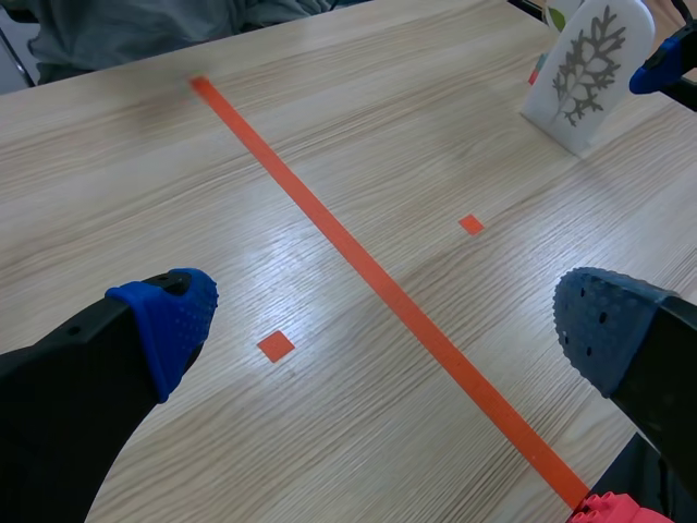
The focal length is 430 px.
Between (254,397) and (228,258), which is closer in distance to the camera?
(254,397)

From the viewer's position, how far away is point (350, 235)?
38.3 cm

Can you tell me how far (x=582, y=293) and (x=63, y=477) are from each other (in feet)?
0.349

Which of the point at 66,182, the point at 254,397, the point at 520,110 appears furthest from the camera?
the point at 520,110

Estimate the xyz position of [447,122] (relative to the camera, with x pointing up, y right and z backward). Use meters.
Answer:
(0.172, 0.110, -0.495)

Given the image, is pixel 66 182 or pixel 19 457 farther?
pixel 66 182

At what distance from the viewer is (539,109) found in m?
0.502

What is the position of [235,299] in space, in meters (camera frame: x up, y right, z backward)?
(-0.022, -0.091, -0.334)

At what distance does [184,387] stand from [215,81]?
35.8 centimetres

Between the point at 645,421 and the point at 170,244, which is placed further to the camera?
the point at 170,244

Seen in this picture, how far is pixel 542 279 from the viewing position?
1.252 ft

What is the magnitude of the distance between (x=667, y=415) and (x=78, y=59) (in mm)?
684

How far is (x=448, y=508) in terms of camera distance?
268 mm

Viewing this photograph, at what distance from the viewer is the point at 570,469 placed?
29.0 centimetres

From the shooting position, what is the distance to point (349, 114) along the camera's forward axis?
0.481 meters

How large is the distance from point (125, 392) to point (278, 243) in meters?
0.292

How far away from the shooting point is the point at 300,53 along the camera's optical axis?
0.540 meters

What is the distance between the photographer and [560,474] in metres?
0.288

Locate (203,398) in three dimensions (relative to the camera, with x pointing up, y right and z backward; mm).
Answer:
(-86, -101, -289)

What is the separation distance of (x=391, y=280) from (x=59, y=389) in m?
0.305

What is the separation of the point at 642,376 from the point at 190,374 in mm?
278

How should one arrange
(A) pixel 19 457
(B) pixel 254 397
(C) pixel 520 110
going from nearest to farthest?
1. (A) pixel 19 457
2. (B) pixel 254 397
3. (C) pixel 520 110

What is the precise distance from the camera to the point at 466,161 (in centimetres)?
46.0
